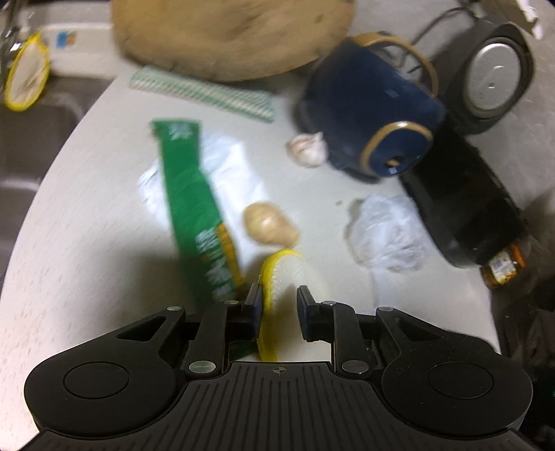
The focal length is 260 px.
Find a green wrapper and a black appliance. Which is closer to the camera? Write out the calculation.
Green wrapper: at (187, 194), depth ≈ 19.4 cm
Black appliance: at (461, 201), depth ≈ 36.8 cm
Compare the depths: 19.4 < 36.8
Answer: green wrapper
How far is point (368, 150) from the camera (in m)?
0.327
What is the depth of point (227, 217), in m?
0.228
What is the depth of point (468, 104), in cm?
42.5
